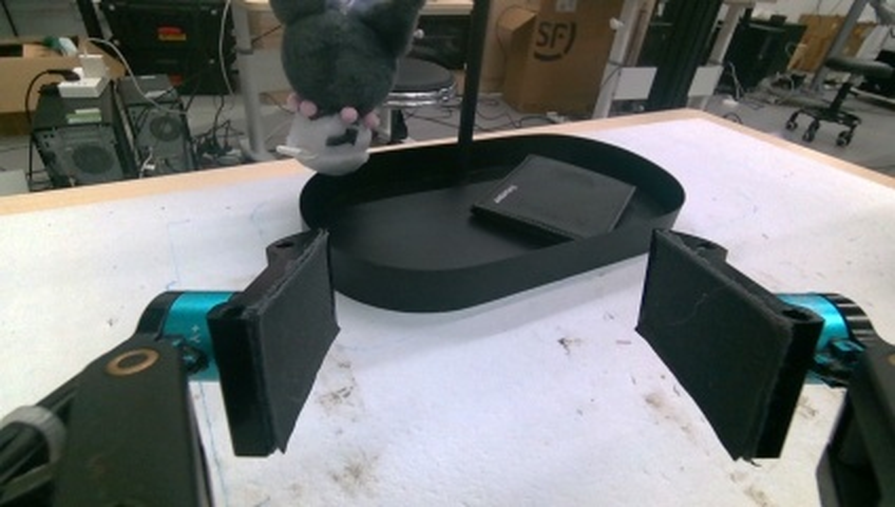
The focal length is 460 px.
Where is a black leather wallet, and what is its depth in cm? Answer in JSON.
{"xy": [558, 201], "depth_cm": 34.7}
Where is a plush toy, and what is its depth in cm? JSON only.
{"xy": [347, 36], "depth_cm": 26.0}
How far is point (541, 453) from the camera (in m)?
0.193
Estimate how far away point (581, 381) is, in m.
0.227
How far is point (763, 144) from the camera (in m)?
0.566
